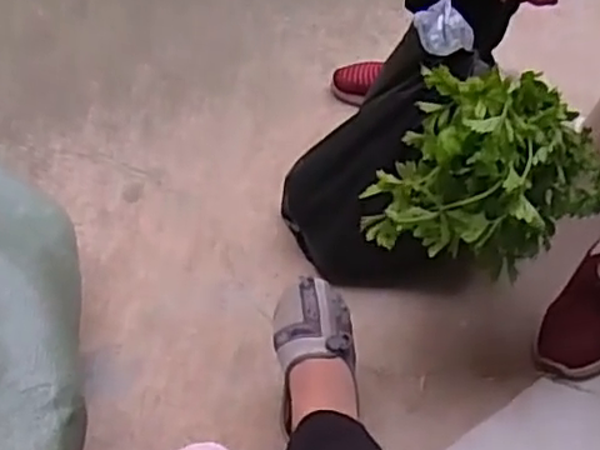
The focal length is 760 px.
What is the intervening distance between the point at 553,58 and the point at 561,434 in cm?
86.1

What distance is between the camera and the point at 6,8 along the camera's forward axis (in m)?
1.351

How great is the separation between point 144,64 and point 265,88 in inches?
8.11

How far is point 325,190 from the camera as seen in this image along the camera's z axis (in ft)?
3.167

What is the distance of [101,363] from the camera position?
87.5 cm

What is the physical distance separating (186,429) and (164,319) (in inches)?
5.78

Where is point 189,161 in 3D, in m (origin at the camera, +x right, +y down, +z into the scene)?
(-0.162, -0.092, 1.112)

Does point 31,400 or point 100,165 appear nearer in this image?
point 31,400

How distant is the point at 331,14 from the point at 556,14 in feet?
1.567

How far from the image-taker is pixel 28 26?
4.311ft

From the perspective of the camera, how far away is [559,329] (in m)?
0.935

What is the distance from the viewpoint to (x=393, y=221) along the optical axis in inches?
31.34

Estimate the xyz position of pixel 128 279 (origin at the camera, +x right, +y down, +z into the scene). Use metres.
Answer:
(-0.217, 0.069, 0.961)

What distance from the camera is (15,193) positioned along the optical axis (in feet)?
2.987

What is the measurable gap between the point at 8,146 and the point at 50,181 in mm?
90

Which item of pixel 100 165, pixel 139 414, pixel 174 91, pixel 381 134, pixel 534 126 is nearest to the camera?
pixel 534 126

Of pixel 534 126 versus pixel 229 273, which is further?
pixel 229 273

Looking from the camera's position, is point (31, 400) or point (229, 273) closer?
point (31, 400)

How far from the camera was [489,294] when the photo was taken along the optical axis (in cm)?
101.8

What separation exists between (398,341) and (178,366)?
0.271 meters

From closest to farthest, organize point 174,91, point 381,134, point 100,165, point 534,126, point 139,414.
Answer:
point 534,126, point 139,414, point 381,134, point 100,165, point 174,91

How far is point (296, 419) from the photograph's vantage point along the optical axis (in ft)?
2.466

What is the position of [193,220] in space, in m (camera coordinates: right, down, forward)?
(-0.145, -0.006, 1.032)
